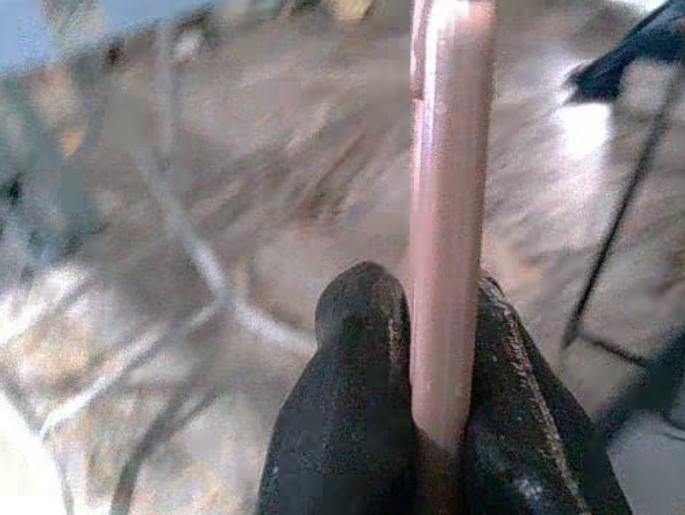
which farther the point at (104, 386) vs the point at (450, 270) ... the point at (104, 386)
real distance the point at (199, 438) to the point at (546, 369) ... 36 inches
Euclidean distance the point at (448, 391) to the point at (104, 386) ... 40 inches
the point at (546, 369) distance to camera ... 3 inches
depth of the point at (381, 314) ... 3 inches
the point at (199, 438) depth ... 35 inches
